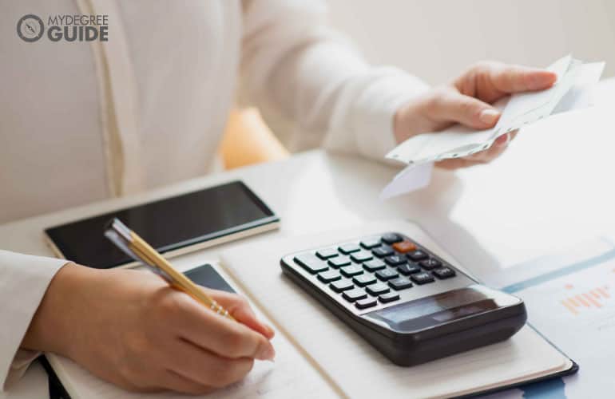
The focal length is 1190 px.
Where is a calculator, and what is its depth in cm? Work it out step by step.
Position in the image: (405, 297)
Edge pixels: (280, 261), (517, 330)
Size in pixels = √((517 − 280)² + (330 − 261)²) = 247 px
True size ≈ 14.0 cm
Depth = focal length × true size / size in pixels = 1190 × 14.0 / 247 = 67.4 cm
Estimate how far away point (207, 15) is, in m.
0.916
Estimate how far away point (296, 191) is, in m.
0.860
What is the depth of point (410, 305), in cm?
66.5
